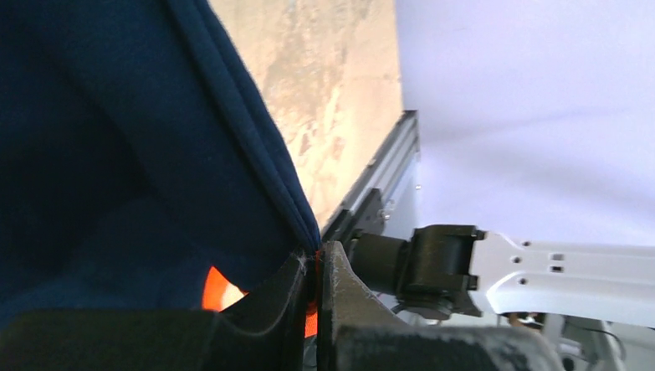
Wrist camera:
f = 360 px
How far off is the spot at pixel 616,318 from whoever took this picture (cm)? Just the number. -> 25.2
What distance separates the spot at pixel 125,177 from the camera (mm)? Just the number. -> 168
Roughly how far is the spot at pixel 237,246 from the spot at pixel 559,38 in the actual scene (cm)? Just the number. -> 48.5
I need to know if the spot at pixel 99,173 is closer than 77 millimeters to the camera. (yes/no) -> no
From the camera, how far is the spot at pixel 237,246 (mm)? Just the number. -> 152
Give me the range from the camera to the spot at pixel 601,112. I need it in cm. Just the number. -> 46.1
